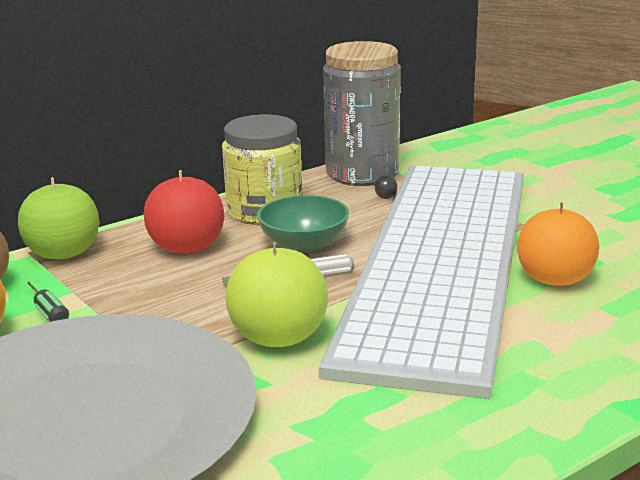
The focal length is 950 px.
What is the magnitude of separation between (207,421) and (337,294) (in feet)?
0.727

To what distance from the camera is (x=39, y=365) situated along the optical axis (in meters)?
0.737

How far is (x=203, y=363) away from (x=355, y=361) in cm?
11.6

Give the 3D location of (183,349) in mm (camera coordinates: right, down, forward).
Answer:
(-107, 86, 744)

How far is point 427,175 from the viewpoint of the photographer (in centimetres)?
106.1

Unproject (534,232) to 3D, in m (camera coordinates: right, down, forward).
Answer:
(0.187, -0.007, 0.826)

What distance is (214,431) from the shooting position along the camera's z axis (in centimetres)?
64.5

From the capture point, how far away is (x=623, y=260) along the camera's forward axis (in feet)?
2.931

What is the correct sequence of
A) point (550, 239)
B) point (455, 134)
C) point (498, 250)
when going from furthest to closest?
point (455, 134), point (498, 250), point (550, 239)

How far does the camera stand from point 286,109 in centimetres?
151.4

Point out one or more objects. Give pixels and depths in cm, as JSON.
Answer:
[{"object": "bowl", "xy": [303, 219], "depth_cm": 96.5}, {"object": "ball", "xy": [385, 187], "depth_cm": 102.4}]

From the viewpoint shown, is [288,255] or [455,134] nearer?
[288,255]

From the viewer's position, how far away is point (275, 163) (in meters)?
0.953

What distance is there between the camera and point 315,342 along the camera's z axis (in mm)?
773

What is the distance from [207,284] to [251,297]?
15.0 centimetres

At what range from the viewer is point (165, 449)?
640mm

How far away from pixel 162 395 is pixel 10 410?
0.359 ft

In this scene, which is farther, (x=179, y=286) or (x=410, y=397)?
(x=179, y=286)
